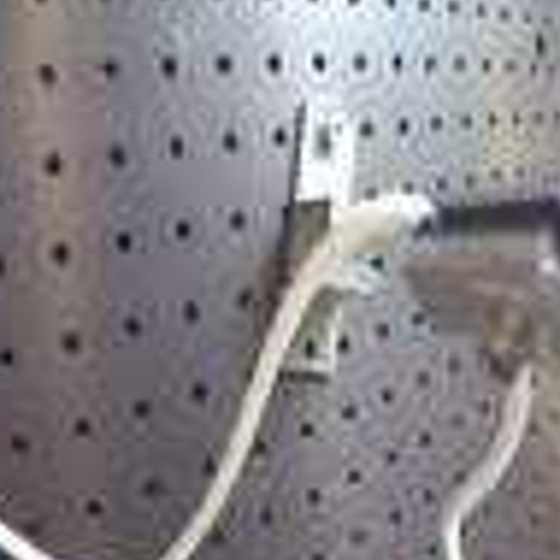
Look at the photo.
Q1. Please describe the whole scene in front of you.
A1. A grey metal surface covered in rows of small dark holes fills the background. A pale bracket is mounted on it near the middle, and a thick whitish cable curves up in front of it. On the right is a grey box-like object with a brassy fitting and another whitish cable running down from it.

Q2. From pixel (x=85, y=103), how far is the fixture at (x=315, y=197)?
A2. 103 millimetres.

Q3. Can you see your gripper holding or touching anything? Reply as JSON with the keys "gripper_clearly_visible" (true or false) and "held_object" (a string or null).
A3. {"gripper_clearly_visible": false, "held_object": null}

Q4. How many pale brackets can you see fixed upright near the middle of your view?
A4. One

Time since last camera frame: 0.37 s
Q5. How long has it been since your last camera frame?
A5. 0.37 s

